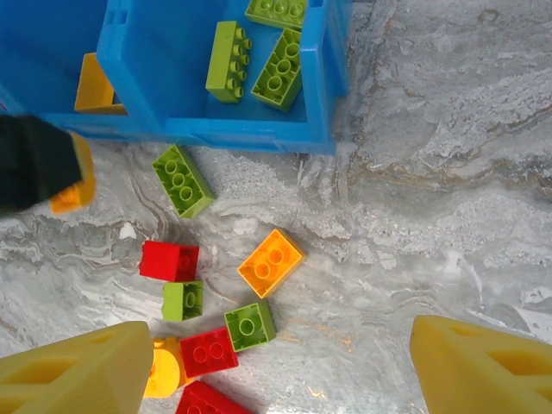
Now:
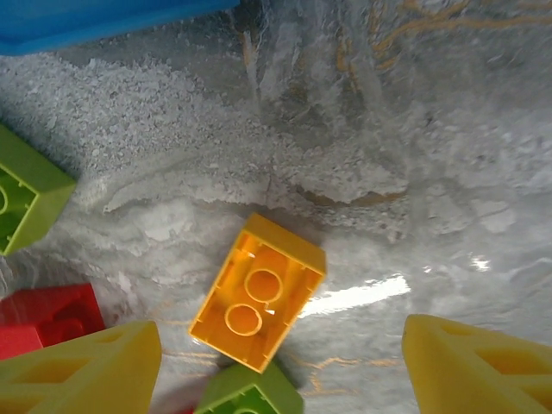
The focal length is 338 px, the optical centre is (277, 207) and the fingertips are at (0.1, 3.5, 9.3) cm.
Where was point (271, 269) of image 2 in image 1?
[281, 249]
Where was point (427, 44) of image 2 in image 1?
[368, 181]
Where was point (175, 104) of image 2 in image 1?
[266, 180]
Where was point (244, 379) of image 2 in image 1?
[252, 303]
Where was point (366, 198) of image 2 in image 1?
[332, 238]
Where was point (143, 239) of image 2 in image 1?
[231, 232]
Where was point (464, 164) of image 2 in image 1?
[376, 233]
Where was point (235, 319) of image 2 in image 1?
[259, 269]
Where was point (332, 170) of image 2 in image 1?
[320, 221]
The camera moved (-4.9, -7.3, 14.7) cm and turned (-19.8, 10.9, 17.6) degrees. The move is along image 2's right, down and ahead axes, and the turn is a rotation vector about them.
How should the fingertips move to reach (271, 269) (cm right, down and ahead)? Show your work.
In image 1: (281, 249)
Lens distortion: small
Without the rotation = (281, 249) rotated by (19.8, -10.9, -17.6) degrees = (211, 139)
Parallax in y = 139 - 269 = -130 px
Pixels from centre = 139 - 207 = -68 px
Depth = (focal length · move down - pixels from centre · move ahead) / parallax = (338 · (-7.3) - (-68) · 14.7) / (-130) = (-2467.4 - (-999.6)) / (-130) = -1467.8 / (-130) = 11.3 cm
Right of the camera = (x - centre x) · depth / focal length = (271 - 277) · 11.3 / 338 = -0.2 cm
Down from the camera = (y - centre y) · depth / focal length = (269 - 207) · 11.3 / 338 = 2.1 cm
From the fingertips = (right, down, depth) - fingertips = (-0.2, 2.1, 11.3) - (0.1, 3.5, 9.3) = (-0.3, -1.4, 2.0) cm
Between the fingers? no
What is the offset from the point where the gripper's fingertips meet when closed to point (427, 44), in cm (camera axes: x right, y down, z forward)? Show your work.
In image 1: (368, 181)
Lens distortion: small
Without the rotation = (368, 181) rotated by (19.8, -10.9, -17.6) degrees = (276, 40)
Parallax in x = 276 - 427 = -151 px
Pixels from centre = 276 - 277 = -1 px
Depth = (focal length · move right - pixels from centre · move ahead) / parallax = (338 · (-4.9) - (-1) · 14.7) / (-151) = (-1656.2 - (-14.7)) / (-151) = -1641.5 / (-151) = 10.9 cm
Right of the camera = (x - centre x) · depth / focal length = (427 - 277) · 10.9 / 338 = 4.8 cm
Down from the camera = (y - centre y) · depth / focal length = (44 - 207) · 10.9 / 338 = -5.3 cm
From the fingertips = (right, down, depth) - fingertips = (4.8, -5.3, 10.9) - (0.1, 3.5, 9.3) = (4.7, -8.8, 1.6) cm
Between the fingers? no
